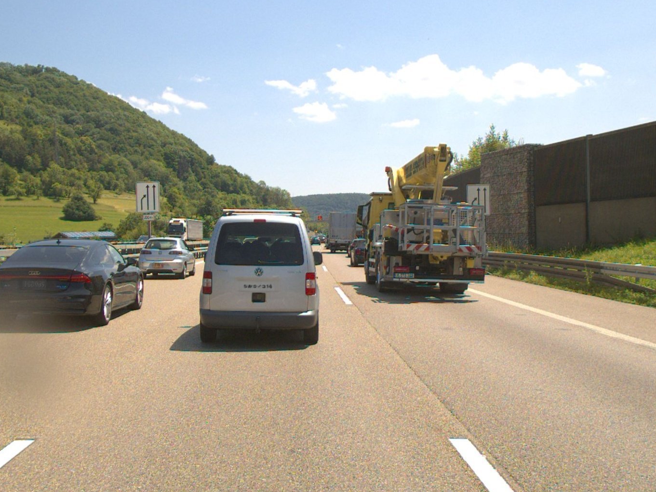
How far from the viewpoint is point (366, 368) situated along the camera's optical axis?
9295mm

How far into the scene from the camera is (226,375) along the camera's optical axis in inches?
341

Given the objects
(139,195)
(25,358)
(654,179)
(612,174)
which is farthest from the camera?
(139,195)

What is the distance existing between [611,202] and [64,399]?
3006 centimetres

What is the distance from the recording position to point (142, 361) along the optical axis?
31.6 feet

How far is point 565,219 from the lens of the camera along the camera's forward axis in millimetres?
37070

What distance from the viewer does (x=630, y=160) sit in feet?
105

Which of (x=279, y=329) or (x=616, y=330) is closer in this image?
(x=279, y=329)

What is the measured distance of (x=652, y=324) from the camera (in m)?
14.4

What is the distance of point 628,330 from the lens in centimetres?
1330

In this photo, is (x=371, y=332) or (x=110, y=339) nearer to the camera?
(x=110, y=339)

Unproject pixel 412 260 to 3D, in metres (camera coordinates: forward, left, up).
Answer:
(21.19, -2.28, -0.37)

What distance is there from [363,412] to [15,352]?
5.50m

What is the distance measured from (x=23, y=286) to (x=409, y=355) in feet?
19.9

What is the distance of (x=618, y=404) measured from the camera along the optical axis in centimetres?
738

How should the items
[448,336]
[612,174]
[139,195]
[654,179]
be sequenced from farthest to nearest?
1. [139,195]
2. [612,174]
3. [654,179]
4. [448,336]

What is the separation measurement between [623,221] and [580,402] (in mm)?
27114

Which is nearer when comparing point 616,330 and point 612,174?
point 616,330

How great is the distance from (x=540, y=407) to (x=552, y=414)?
20cm

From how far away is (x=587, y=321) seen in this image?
1469 cm

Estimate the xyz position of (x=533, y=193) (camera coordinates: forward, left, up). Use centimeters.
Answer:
(4022, -1052, 257)

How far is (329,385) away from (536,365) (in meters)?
2.85

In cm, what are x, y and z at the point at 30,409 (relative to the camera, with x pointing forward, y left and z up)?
(686, 265, -138)
